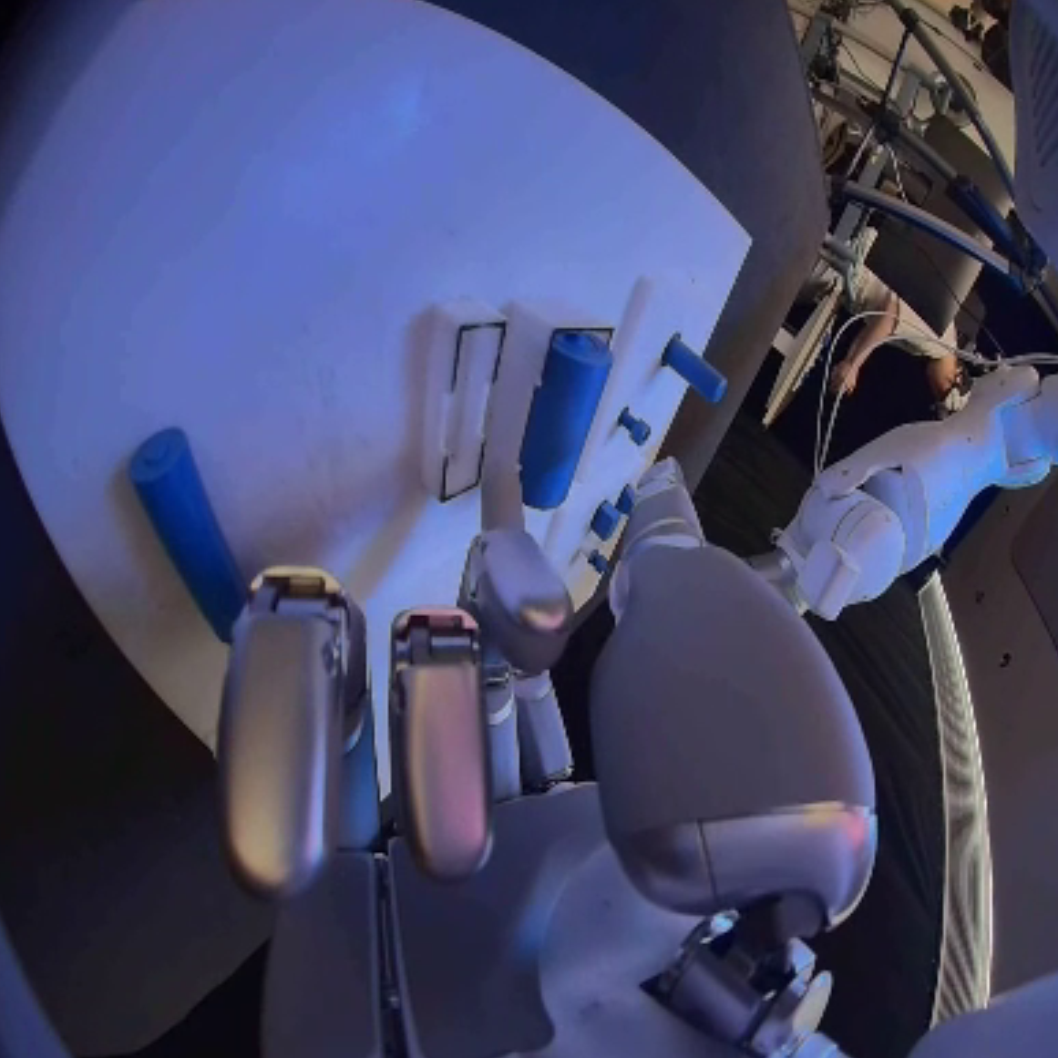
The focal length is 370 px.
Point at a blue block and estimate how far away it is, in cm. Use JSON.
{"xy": [578, 364], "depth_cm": 12.1}
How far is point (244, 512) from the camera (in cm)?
7.8
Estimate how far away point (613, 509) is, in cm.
29.7
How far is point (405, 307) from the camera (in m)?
0.087
